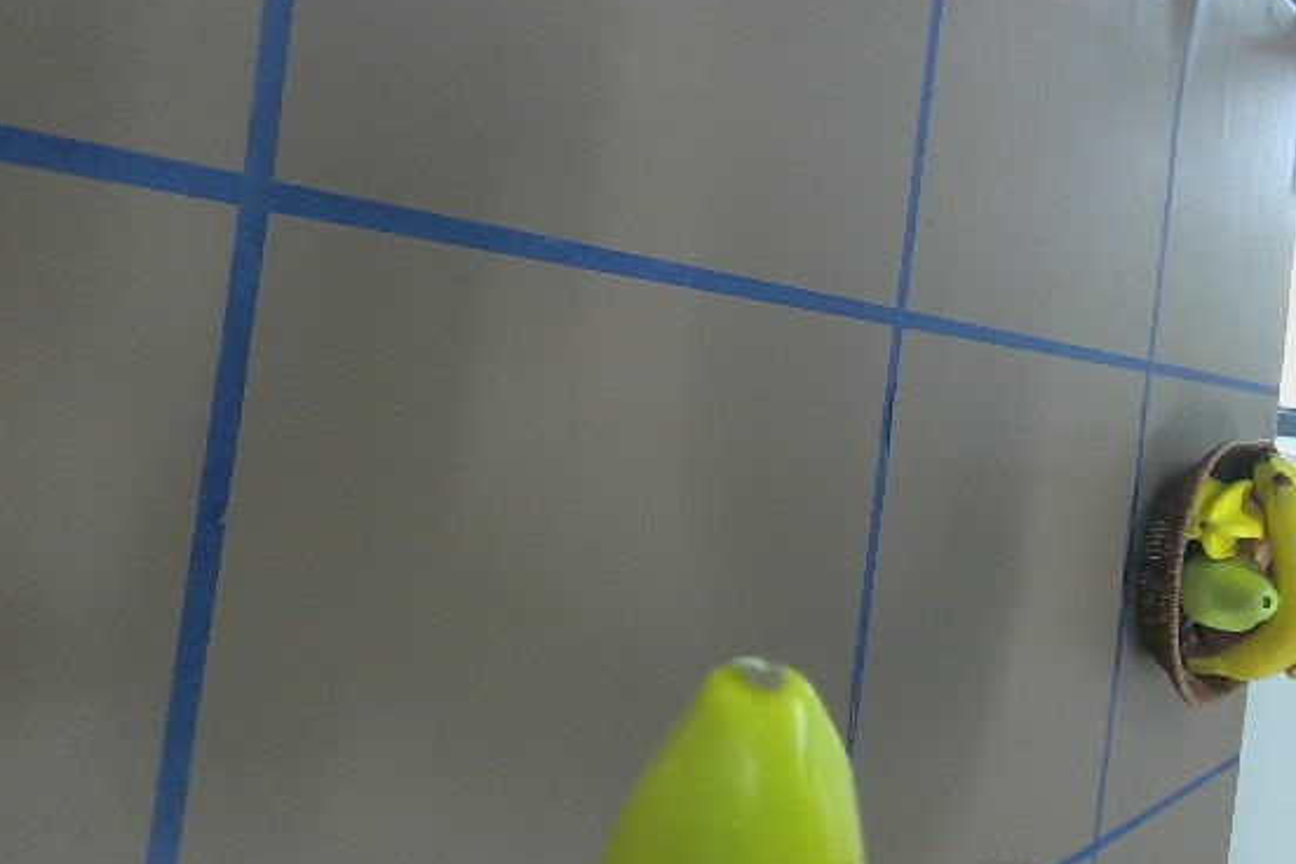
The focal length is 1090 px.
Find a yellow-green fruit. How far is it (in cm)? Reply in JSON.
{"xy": [1226, 595], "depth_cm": 90.5}
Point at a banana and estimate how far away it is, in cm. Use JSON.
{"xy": [1280, 642], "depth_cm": 91.5}
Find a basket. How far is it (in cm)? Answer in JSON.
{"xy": [1170, 635], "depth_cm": 89.5}
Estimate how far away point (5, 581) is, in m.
0.303
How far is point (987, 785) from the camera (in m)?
0.744
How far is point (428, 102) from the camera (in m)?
0.389
